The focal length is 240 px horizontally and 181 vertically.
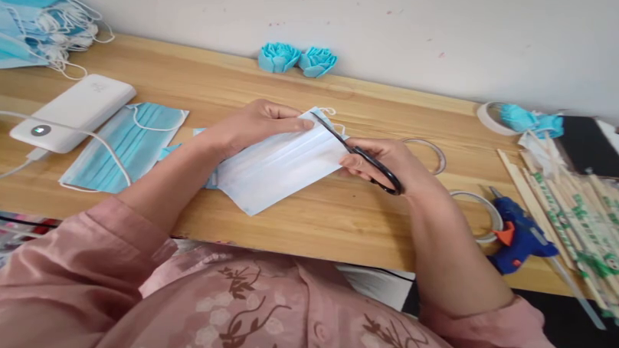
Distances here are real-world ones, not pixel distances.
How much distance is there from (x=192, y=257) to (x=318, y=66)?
19.09 inches

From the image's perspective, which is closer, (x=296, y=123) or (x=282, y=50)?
(x=296, y=123)

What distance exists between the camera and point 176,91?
32.9 centimetres

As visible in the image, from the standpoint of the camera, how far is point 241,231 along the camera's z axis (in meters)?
0.301

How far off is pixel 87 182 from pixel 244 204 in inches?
7.67

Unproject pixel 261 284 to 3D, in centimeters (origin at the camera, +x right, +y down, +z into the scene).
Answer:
(-4.5, 13.0, 23.5)

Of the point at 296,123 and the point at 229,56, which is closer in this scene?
the point at 296,123

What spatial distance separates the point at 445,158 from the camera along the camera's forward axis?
40.9cm

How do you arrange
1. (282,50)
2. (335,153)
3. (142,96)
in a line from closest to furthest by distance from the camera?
(335,153)
(142,96)
(282,50)

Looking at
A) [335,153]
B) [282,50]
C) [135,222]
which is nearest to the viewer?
[135,222]

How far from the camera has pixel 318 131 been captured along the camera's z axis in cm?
26.5

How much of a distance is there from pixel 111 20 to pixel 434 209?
22.87 inches

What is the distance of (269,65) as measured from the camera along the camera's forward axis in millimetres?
374

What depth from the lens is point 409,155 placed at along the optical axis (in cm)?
27.5

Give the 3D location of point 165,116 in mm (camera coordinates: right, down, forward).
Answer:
(-209, -108, 314)

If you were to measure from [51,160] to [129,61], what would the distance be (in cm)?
23.0

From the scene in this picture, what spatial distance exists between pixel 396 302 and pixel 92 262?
20.04 inches

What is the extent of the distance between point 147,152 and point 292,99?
24.0cm

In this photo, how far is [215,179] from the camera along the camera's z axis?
0.961 ft

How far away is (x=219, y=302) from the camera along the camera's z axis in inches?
7.92

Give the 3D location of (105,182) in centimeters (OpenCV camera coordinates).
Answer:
(-25.4, 1.4, 27.6)

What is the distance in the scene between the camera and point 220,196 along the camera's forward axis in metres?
0.303

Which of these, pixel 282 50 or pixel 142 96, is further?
pixel 282 50
